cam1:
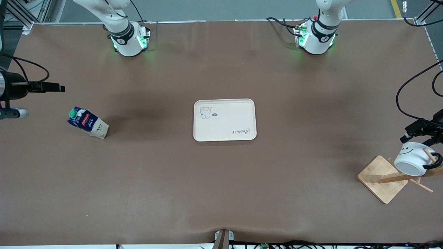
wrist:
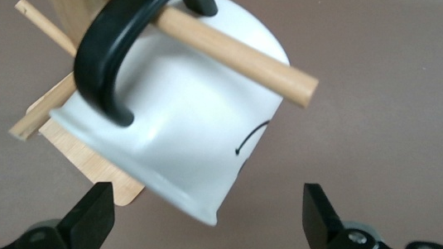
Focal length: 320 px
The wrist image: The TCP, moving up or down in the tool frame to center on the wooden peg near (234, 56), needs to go 0.075 m up.
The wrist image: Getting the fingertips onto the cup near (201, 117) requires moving 0.000 m to the left, 0.050 m up and 0.031 m back.
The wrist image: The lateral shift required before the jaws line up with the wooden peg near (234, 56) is 0.012 m to the right.
